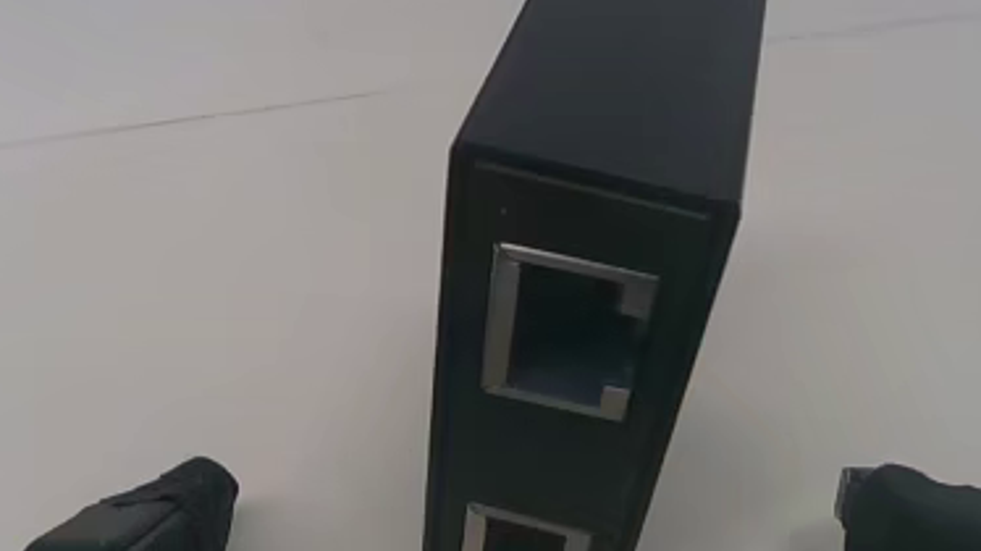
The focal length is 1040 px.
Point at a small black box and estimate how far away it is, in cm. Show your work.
Position in the image: (596, 171)
Edge pixels: (445, 253), (709, 308)
Apparent span = √((709 - 445)² + (308 - 253)²) = 270 px
Real span ≈ 1.8 cm
Distance from the camera = focal length × real span / apparent span = 1040 × 1.8 / 270 = 6.9 cm
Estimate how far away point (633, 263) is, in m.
0.07
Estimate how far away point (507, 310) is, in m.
0.07
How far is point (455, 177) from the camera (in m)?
0.07
